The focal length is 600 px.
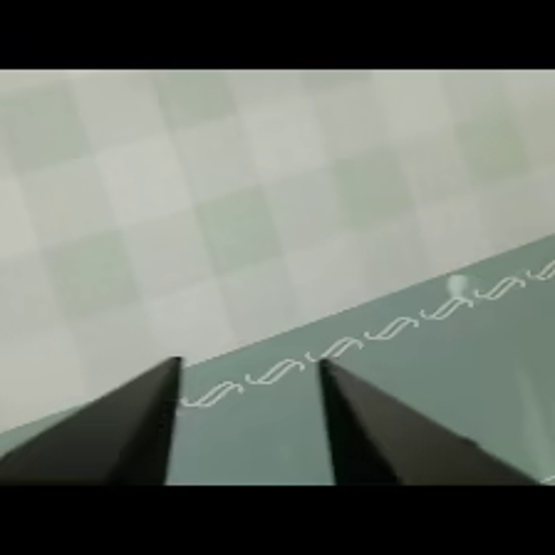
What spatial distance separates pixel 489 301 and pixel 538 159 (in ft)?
0.296

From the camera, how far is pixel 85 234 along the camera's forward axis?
30.1 centimetres

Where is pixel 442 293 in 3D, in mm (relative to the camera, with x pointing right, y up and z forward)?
(105, -4, 340)

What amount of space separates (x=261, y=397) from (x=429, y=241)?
13.0 cm

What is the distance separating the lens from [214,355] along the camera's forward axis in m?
0.313

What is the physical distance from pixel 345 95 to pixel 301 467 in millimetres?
206

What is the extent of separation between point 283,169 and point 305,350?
0.325ft

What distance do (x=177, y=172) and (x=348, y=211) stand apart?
0.314ft

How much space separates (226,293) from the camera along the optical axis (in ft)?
1.033

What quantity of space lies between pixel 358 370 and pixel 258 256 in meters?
0.084

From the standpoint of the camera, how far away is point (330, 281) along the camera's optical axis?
327 mm

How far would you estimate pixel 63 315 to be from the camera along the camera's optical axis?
29.8 centimetres

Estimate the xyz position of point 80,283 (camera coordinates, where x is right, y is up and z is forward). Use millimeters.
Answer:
(-90, 2, 300)

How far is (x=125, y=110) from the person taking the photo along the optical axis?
307mm

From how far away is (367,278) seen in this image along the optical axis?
0.331m

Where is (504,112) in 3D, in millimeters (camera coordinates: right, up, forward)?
(144, 103, 350)

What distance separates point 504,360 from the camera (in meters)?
0.347

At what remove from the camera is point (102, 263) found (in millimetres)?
302
